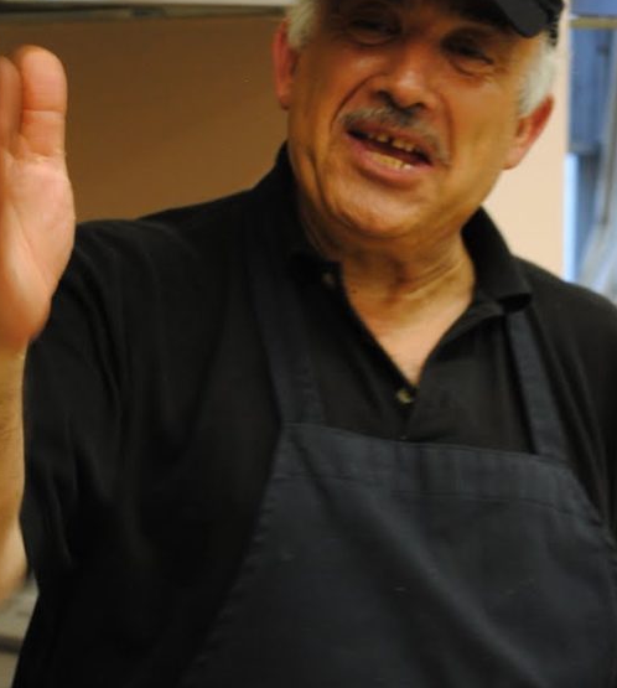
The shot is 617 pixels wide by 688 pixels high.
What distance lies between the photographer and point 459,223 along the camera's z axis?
1560 millimetres

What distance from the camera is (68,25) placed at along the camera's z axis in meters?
2.56

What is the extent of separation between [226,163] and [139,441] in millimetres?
988

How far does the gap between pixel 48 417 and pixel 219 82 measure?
1.07 meters

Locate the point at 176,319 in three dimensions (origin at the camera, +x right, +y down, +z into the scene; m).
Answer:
(-0.09, -0.02, 1.51)

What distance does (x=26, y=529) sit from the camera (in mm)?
1366

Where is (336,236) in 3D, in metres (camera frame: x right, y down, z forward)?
(0.02, -0.07, 1.55)

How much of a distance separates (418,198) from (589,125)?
4760 millimetres

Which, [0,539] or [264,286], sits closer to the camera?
[0,539]

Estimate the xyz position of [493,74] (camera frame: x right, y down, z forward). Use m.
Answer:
(0.12, -0.18, 1.55)

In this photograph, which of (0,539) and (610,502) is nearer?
(0,539)

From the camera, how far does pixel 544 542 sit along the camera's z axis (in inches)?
61.5

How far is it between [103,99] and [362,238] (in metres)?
1.06

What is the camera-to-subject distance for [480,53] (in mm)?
1553

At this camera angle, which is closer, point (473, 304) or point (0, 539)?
point (0, 539)

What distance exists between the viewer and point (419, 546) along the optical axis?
151 cm

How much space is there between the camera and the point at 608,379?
1642 mm

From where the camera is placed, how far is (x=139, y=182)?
2513mm

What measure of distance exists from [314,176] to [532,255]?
96 centimetres

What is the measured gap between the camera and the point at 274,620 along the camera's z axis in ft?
4.77

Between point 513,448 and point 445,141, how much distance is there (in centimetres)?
21
